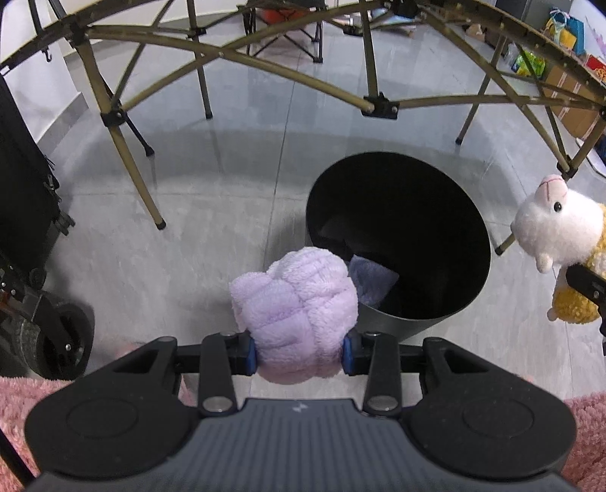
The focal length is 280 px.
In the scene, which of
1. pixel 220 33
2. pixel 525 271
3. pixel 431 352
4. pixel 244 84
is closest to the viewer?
pixel 431 352

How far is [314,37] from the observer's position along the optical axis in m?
1.219

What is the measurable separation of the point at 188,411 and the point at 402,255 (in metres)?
0.480

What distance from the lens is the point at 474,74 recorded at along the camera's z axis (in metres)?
1.230

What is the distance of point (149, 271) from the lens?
0.549 meters

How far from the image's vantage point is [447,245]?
36.7 centimetres

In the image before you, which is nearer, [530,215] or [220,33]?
[530,215]

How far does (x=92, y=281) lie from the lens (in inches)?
20.77

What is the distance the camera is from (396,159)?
346mm

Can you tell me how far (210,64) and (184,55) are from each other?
280mm

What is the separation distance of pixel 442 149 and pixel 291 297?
0.879 meters

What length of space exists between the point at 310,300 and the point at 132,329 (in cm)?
51.8

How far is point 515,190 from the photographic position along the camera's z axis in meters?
0.734

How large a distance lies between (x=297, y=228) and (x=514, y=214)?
0.661m

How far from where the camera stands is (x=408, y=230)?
436 millimetres

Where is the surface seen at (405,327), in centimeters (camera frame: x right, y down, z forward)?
(10.1, 7.3, 25.7)

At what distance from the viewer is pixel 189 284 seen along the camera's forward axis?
54.1cm

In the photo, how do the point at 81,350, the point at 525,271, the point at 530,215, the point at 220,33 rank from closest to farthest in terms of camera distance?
the point at 530,215
the point at 81,350
the point at 525,271
the point at 220,33

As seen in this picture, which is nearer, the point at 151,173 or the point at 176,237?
the point at 176,237

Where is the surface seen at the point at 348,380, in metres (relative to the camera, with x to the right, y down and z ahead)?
(0.083, 0.227, 0.462)

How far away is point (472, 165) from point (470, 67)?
119.3cm

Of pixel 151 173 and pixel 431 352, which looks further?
pixel 151 173

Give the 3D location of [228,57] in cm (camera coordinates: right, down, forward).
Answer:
(-8.6, -23.0, 26.8)
